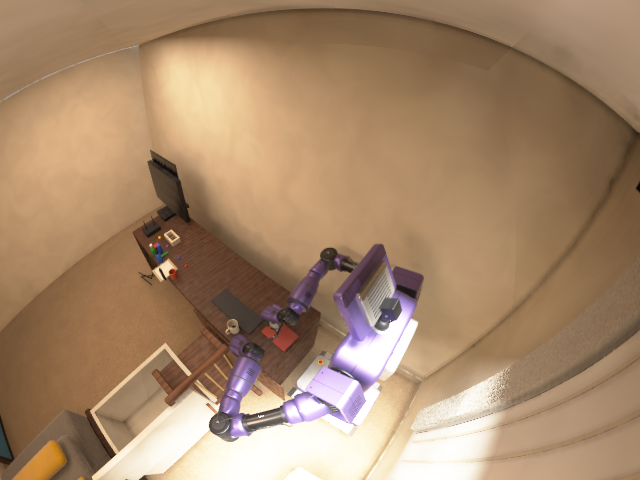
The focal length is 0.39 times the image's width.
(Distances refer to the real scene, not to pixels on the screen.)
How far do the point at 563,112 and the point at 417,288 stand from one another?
3.641ft

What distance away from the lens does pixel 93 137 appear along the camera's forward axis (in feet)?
7.134

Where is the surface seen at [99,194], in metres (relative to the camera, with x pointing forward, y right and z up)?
(2.631, -3.252, 0.671)

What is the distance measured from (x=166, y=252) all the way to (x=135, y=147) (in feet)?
7.057

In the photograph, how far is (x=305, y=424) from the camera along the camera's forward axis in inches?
71.65

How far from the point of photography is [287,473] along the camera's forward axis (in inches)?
57.29

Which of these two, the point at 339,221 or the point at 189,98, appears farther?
the point at 189,98

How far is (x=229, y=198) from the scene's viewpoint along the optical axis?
238.0cm

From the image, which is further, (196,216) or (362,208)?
(196,216)

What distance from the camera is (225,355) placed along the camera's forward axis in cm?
130.9

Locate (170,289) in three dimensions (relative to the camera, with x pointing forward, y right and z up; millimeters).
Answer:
(2650, -1834, -607)

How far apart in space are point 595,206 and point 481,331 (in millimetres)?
1125

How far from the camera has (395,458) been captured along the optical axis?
4.341 feet

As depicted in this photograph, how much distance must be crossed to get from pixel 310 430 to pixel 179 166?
3.281 metres

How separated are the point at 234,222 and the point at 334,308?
137.5cm

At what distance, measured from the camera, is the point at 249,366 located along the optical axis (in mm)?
1084

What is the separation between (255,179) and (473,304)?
73.77 inches

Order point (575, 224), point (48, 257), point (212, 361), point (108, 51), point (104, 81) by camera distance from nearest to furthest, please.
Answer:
point (575, 224) → point (212, 361) → point (108, 51) → point (104, 81) → point (48, 257)

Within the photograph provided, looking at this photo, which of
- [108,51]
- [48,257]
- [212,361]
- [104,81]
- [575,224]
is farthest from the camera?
[48,257]

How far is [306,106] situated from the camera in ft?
4.358

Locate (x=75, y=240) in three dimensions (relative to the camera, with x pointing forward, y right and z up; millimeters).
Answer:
(2489, -3696, -8)

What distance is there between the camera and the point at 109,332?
2.054 meters

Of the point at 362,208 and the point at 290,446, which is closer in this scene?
the point at 362,208
